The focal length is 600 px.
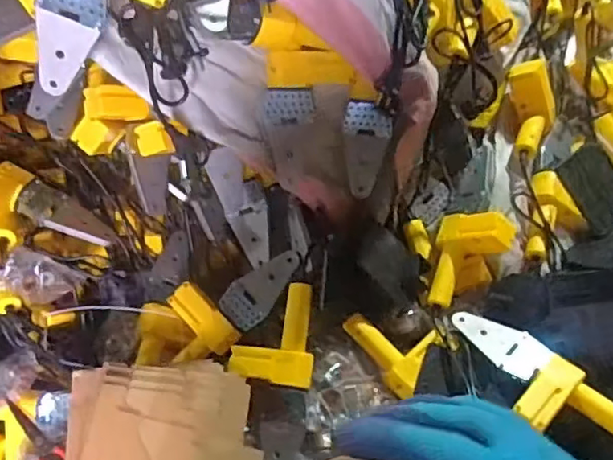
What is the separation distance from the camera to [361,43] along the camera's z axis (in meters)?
0.75

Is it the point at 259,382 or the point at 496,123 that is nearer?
the point at 259,382

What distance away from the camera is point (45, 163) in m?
0.93

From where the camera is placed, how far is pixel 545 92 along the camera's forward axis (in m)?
0.99

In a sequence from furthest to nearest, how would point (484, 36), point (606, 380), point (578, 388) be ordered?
1. point (484, 36)
2. point (606, 380)
3. point (578, 388)

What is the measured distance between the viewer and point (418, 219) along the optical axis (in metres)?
1.01

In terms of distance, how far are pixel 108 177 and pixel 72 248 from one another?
0.13 metres

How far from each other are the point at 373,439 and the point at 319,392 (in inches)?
23.11

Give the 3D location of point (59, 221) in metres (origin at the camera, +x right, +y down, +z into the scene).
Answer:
(-0.356, -0.012, 0.857)

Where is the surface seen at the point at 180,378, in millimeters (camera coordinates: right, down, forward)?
(-166, 195, 785)

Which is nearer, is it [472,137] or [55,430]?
[55,430]

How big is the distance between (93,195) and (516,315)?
0.67 metres

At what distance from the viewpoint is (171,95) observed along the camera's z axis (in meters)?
0.77

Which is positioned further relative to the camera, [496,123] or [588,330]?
[496,123]

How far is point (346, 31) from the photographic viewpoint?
2.411 ft

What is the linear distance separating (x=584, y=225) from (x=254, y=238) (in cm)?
50.9

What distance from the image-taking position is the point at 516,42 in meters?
1.05

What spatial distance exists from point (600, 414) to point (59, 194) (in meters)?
0.79

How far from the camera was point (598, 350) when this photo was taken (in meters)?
0.89

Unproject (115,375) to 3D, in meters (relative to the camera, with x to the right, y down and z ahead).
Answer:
(-0.253, 0.193, 0.786)

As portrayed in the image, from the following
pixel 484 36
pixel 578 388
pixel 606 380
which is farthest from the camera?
pixel 484 36

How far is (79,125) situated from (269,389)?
1.530ft

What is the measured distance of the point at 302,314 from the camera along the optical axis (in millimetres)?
850
